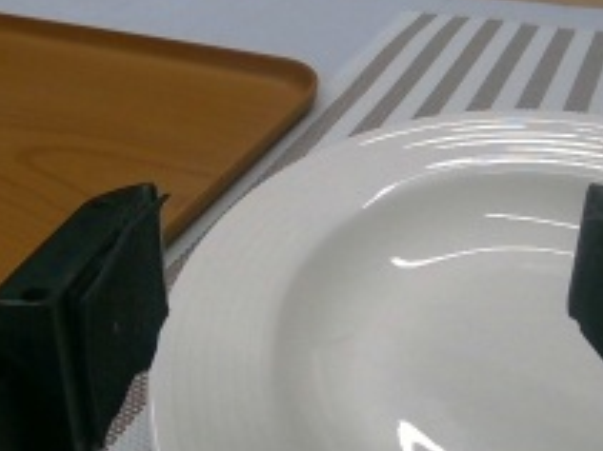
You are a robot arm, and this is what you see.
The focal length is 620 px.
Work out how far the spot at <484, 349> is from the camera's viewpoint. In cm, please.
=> 19 centimetres.
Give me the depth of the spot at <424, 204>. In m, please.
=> 0.22 metres.
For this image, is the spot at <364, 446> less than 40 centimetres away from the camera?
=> Yes.
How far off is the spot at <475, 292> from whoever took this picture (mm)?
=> 206 millimetres.
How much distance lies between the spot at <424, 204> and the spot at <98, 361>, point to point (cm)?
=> 16 centimetres.
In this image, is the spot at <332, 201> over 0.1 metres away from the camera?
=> Yes.
